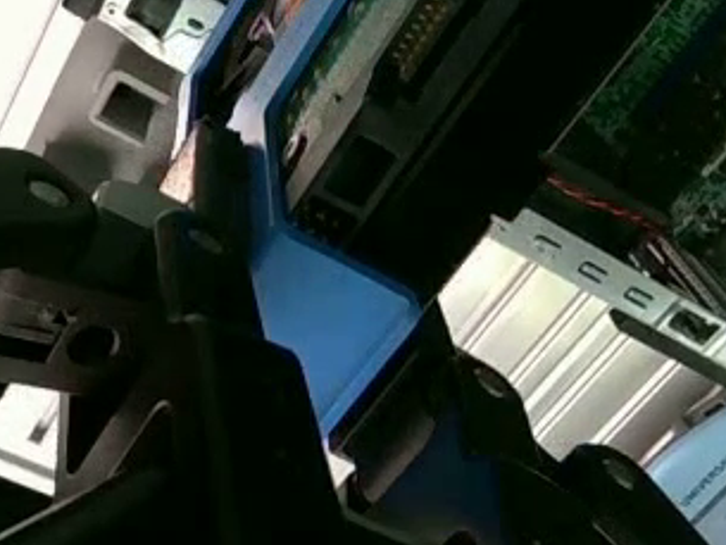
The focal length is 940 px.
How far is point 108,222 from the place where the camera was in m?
0.113

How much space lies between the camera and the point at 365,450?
0.440 ft

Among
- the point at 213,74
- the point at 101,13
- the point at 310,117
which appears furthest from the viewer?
the point at 101,13

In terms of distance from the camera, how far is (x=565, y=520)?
0.101m

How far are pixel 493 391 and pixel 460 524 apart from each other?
0.095 ft

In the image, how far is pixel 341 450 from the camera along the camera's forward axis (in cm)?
13.7

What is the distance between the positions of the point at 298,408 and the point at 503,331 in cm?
49.5

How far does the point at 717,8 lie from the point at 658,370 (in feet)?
0.745

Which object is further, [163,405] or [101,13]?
[101,13]

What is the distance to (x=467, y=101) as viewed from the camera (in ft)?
0.427

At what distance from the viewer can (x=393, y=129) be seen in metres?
0.133

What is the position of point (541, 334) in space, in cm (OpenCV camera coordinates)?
(10.5, 3.7, 58.2)

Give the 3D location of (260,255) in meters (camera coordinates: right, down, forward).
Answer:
(-0.015, -0.002, 0.132)

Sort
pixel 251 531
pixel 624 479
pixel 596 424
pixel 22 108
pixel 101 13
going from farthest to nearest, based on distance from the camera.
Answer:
pixel 596 424 → pixel 22 108 → pixel 101 13 → pixel 624 479 → pixel 251 531

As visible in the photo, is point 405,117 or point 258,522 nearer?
point 258,522

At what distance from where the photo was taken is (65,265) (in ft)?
0.338

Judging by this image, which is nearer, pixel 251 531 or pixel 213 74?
pixel 251 531

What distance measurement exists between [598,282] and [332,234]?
0.789ft

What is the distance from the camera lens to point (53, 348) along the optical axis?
4.10 inches

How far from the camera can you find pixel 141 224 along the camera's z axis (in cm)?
11.7

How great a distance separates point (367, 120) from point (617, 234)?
0.247 m

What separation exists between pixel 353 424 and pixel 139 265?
44 millimetres

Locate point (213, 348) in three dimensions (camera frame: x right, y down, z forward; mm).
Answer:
(-15, 8, 92)
